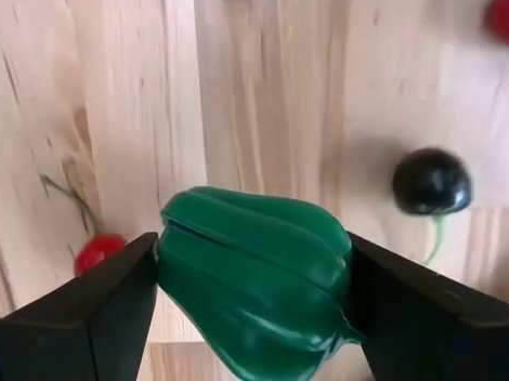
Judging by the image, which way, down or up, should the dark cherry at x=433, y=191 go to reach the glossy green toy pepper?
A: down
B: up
A
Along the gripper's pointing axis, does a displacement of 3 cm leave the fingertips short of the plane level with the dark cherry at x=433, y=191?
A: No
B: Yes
A
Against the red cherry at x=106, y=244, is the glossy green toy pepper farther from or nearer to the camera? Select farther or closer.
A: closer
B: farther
A
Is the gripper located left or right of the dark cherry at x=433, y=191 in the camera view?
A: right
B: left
B
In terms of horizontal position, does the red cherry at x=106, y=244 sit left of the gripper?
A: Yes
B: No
A
